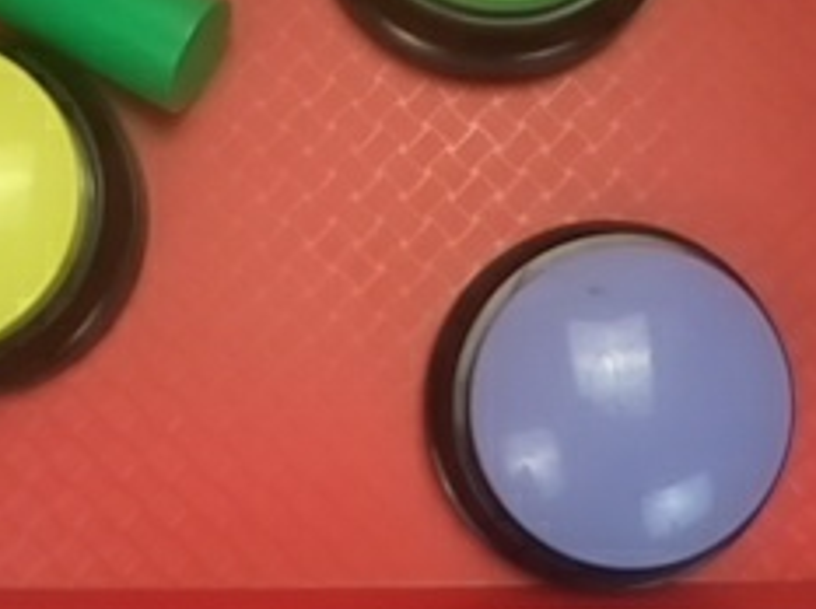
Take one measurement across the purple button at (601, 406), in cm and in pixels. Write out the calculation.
Real span ≈ 7.6 cm
Edges: (446, 406), (793, 406)
Span in the image = 793 − 446 = 347 px
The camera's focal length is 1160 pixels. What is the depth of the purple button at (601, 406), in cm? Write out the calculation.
Depth = focal length × real span / span in the image = 1160 × 7.6 / 347 = 25.4 cm
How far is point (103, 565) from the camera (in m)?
0.279
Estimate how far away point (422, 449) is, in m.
0.282
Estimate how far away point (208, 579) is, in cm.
28.0
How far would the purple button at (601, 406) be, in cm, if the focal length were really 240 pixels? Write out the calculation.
Depth = focal length × real span / span in the image = 240 × 7.6 / 347 = 5.3 cm
